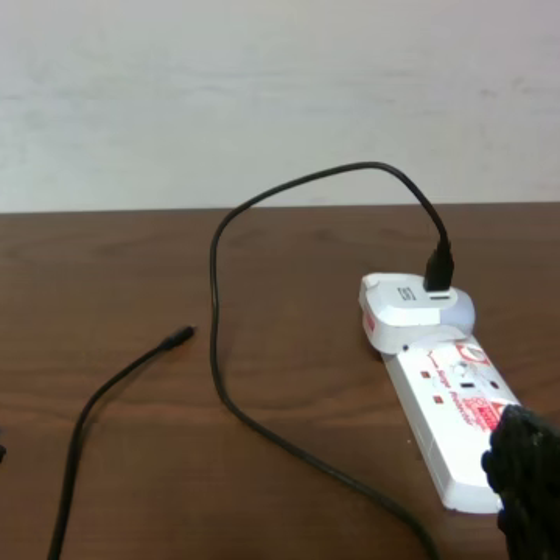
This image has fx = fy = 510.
sideways alignment to the black plug near (441, 262) = 14.0 cm right
fingertip-to-white adapter near (455, 394) lateral offset = 13.8 cm right
the black plug near (441, 262) offset from the gripper tips along pointing direction = 23.7 cm
the white adapter near (455, 394) approach depth from the fingertips = 17.9 cm
